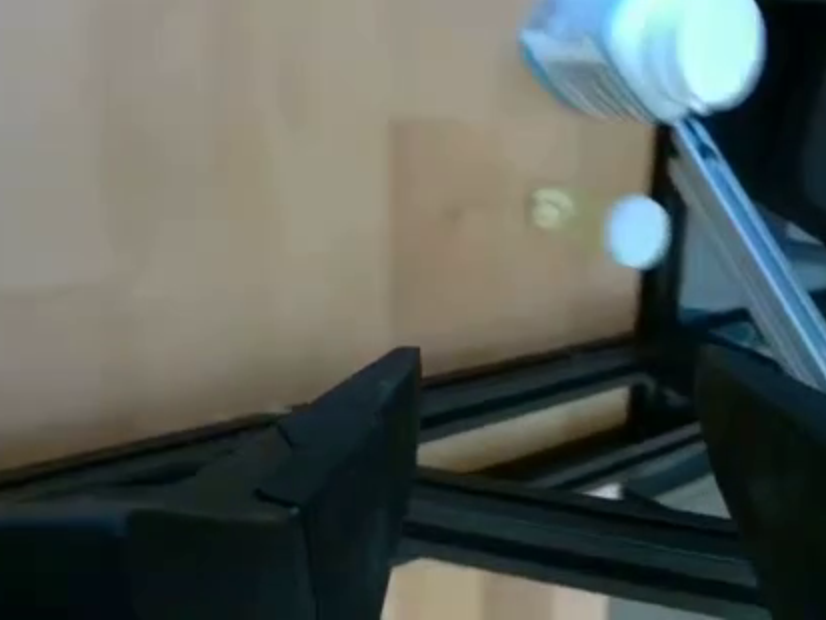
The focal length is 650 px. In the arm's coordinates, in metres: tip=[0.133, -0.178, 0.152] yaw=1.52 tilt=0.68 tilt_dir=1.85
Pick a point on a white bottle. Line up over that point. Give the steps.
White bottle: at (641, 41)
Spot straight below the gripper: (260, 273)
Error right in the image ≈ 0.102 m
Error up in the image ≈ 0.077 m
Image right, in the arm's axes = (cos(yaw), sin(yaw)) = (cos(1.52), sin(1.52)) = (0.051, 0.999)
Image up, in the arm's axes = (-sin(yaw), cos(yaw)) = (-0.999, 0.051)
Move = error right × image right + error up × image up = 0.102 × (0.051, 0.999) + 0.077 × (-0.999, 0.051) = (-0.072, 0.106) m
New position = tip + move = (0.133, -0.178) + (-0.072, 0.106) = (0.061, -0.072) m
Length of the move = √((-0.072)² + 0.106²) = 0.128 m
Lined up before the move (within 0.02 m)? 0.128 ≥ 0.02, so no
